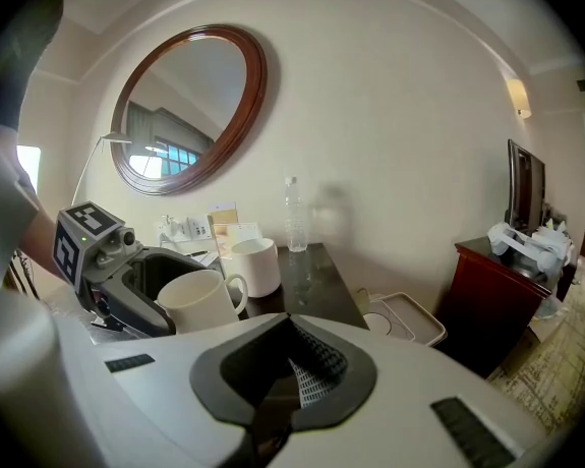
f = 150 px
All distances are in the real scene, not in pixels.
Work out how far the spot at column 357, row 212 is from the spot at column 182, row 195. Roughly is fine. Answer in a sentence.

The spot at column 182, row 195 lies at a distance from the spot at column 357, row 212 of about 63cm.

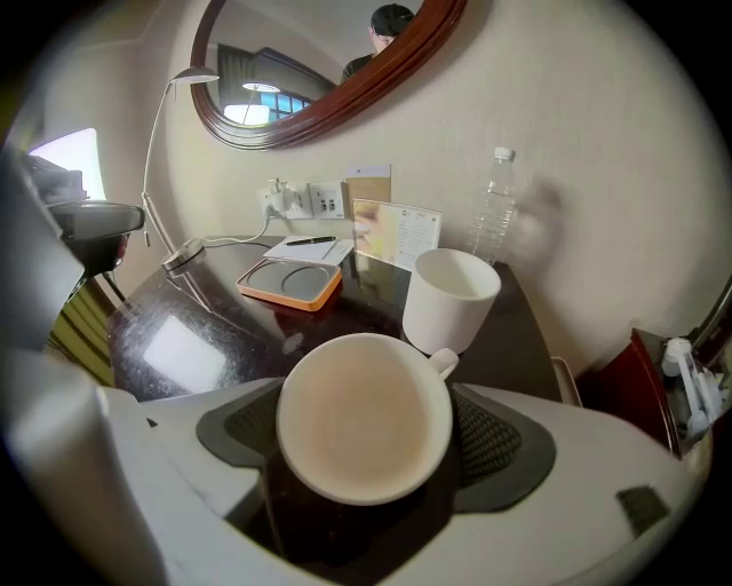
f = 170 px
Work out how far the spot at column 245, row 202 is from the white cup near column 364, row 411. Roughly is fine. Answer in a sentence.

The white cup near column 364, row 411 lies at a distance from the spot at column 245, row 202 of about 64cm.

